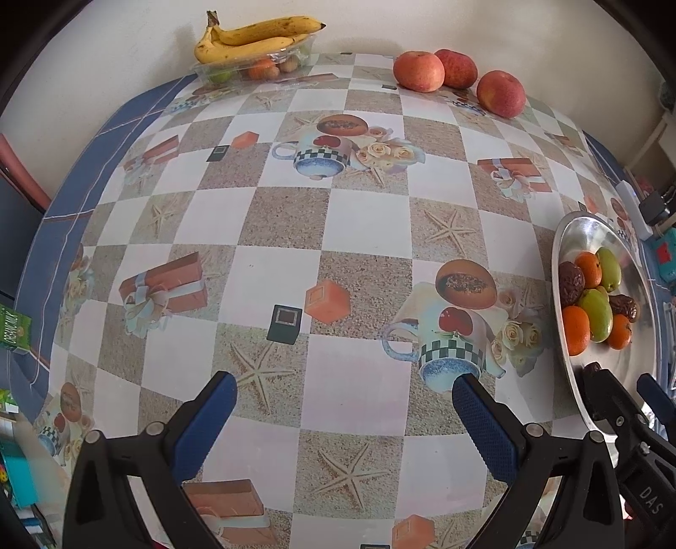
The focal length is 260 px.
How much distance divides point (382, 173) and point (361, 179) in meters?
0.020

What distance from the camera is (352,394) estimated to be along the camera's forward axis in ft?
0.501

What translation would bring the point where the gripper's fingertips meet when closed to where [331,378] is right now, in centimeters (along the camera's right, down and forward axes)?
(-0.6, 1.6, 2.5)

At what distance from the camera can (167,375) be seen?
0.503 ft

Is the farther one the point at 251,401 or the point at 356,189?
the point at 356,189

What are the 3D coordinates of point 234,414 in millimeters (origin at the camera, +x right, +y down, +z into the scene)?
(-71, 76, 148)

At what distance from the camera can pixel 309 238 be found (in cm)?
18.8

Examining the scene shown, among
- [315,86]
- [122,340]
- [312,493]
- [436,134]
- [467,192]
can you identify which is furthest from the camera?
[315,86]

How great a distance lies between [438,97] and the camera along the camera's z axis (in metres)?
0.262

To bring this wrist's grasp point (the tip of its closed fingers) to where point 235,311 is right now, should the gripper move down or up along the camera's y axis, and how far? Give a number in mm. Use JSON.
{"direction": "up", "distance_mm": 25}

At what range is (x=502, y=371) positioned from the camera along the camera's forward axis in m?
0.156

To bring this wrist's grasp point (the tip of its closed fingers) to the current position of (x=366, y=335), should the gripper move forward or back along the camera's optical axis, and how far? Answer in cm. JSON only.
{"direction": "forward", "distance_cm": 3.4}

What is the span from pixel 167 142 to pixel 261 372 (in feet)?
1.014

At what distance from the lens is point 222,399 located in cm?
9.0

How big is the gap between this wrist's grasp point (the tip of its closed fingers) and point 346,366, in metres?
0.029

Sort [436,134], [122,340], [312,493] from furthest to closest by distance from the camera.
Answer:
[436,134], [122,340], [312,493]

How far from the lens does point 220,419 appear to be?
85 mm

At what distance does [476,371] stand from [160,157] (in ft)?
1.282

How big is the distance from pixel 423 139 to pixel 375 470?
294 mm

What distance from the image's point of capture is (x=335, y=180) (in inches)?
8.16

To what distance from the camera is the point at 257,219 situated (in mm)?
194

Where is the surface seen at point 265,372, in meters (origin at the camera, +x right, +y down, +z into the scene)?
(-0.050, 0.048, 0.157)

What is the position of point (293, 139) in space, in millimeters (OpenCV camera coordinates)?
(-49, -159, 223)

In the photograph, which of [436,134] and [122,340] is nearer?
[122,340]

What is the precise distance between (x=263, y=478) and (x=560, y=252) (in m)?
0.307

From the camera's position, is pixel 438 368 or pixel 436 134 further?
pixel 436 134

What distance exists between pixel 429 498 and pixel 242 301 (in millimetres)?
189
